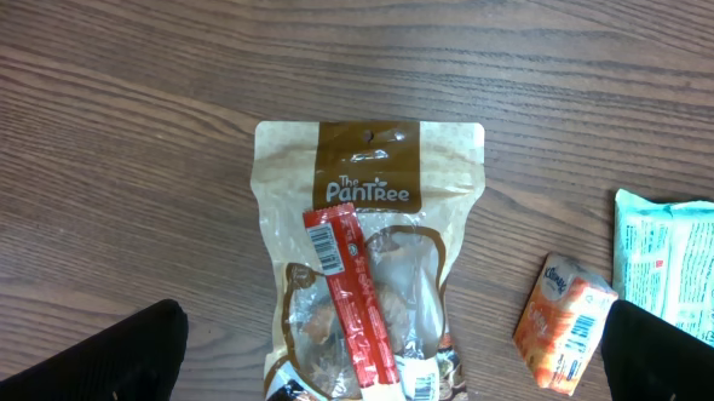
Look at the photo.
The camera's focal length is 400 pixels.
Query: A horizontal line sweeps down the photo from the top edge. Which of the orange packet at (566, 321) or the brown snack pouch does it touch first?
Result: The brown snack pouch.
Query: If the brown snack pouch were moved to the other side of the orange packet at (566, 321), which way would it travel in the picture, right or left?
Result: Right.
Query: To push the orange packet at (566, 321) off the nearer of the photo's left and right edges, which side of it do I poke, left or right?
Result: Left.
